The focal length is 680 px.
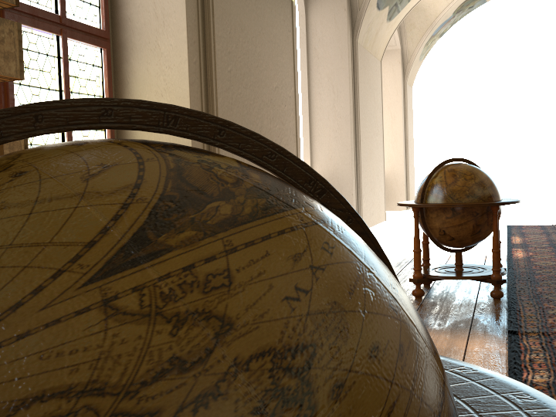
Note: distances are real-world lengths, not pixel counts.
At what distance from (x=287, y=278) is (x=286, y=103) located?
9.57 metres

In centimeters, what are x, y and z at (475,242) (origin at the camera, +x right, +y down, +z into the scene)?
(206, 36, 709)

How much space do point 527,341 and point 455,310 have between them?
137cm

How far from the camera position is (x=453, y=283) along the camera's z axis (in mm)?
7906

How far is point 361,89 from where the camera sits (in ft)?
50.4

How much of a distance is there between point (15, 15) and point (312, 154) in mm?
9565

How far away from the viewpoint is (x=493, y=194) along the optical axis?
273 inches

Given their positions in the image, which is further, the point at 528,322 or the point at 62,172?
the point at 528,322

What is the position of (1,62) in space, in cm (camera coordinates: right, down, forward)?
(-127, -67, 317)

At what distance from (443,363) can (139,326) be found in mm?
793

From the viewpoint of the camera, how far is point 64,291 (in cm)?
59

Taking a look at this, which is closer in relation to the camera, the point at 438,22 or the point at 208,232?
the point at 208,232

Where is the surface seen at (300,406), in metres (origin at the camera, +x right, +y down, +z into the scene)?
(0.02, 0.17, 0.59)

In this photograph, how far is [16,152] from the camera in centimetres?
83

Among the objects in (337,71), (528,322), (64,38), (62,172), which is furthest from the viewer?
(337,71)

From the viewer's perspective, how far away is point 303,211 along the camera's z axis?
792 millimetres

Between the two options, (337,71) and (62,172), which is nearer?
(62,172)

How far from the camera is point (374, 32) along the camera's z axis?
53.4 feet

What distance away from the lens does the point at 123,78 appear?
749 cm

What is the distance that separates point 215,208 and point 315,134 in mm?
14368

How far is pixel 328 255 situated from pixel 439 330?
5145 millimetres

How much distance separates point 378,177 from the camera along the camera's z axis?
1717 centimetres

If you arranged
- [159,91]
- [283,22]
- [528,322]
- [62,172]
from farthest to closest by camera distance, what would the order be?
[283,22] > [159,91] > [528,322] > [62,172]
